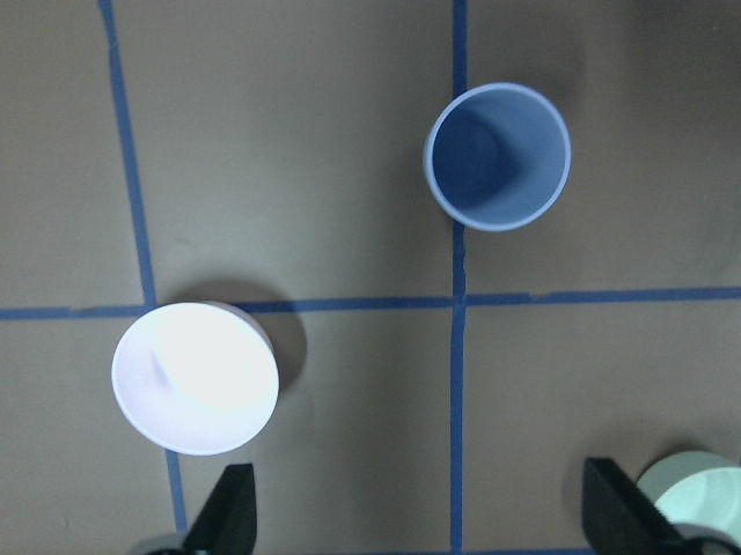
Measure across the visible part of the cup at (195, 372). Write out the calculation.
Real span ~ 12.2 cm
Edges: (195, 303), (195, 453)
Span in pixels = 453 - 303 = 150 px
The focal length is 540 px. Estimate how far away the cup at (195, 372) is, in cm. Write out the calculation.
Depth = focal length * real span / span in pixels = 540 * 12.2 / 150 = 43.9 cm
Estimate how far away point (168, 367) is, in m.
0.454
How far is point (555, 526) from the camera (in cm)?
47.2
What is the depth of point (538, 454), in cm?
46.3
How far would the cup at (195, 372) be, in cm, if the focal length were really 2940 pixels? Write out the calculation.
Depth = focal length * real span / span in pixels = 2940 * 12.2 / 150 = 239.1 cm
